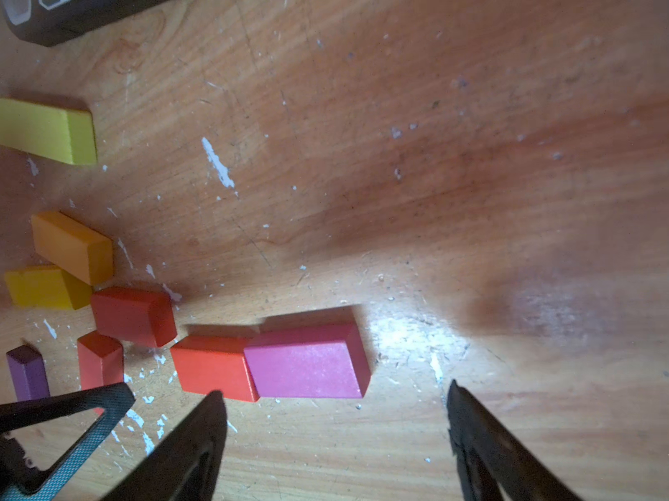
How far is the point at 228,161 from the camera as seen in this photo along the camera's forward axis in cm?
14.4

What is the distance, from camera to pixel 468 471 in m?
0.08

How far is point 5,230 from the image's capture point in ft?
0.81

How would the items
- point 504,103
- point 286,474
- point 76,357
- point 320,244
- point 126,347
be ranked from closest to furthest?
1. point 504,103
2. point 320,244
3. point 286,474
4. point 126,347
5. point 76,357

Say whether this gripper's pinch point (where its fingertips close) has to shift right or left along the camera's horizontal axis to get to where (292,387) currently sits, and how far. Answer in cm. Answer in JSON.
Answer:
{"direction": "left", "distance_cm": 2.3}

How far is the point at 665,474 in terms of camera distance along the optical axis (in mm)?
101

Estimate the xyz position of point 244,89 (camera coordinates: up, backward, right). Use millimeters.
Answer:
(70, -130, -42)

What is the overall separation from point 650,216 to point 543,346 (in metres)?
0.05

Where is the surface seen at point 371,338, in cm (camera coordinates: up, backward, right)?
(-3.9, -13.6, 1.8)

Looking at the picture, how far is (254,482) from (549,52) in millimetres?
269

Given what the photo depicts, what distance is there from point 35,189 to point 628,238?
1.134 feet

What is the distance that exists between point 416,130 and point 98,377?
0.27m

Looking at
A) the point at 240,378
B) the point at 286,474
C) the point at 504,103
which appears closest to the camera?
the point at 504,103

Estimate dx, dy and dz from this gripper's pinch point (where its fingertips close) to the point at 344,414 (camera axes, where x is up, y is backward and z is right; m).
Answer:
(-0.034, -0.058, 0.004)

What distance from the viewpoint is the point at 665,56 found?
0.08 meters

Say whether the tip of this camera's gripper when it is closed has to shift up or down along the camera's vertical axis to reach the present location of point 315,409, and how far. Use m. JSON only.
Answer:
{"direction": "down", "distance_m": 0.035}

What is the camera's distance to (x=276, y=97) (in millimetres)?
125

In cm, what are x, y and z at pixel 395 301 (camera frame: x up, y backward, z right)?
(-2.1, -12.6, 2.7)

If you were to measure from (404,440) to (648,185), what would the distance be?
0.446ft

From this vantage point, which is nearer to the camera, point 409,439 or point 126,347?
point 409,439

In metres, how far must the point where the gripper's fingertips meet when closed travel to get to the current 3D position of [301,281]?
0.06

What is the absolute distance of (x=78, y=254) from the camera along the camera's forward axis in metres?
0.19

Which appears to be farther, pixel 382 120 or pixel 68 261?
pixel 68 261

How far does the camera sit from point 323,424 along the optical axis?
162 mm

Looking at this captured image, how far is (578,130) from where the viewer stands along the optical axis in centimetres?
8.7

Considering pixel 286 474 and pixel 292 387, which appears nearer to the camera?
pixel 292 387

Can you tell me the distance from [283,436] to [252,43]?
0.20 m
